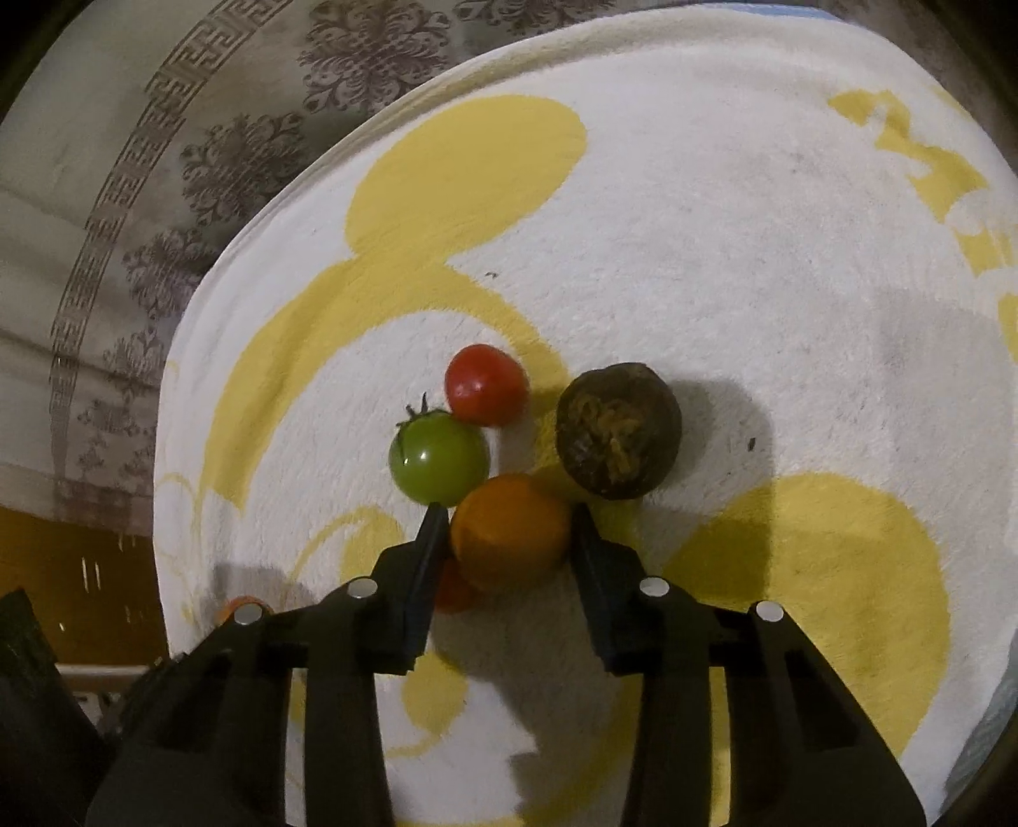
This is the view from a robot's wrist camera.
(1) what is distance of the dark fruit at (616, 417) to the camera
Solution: Somewhere near 10.3 cm.
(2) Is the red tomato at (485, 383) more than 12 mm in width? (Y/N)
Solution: Y
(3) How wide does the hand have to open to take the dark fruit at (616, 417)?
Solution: Best guess: 3.7 cm.
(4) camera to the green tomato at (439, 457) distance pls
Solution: Looks like 12.2 cm.
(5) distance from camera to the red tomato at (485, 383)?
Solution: Close to 12.5 cm.
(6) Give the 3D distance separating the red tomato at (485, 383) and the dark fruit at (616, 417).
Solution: I'd say 4.4 cm.
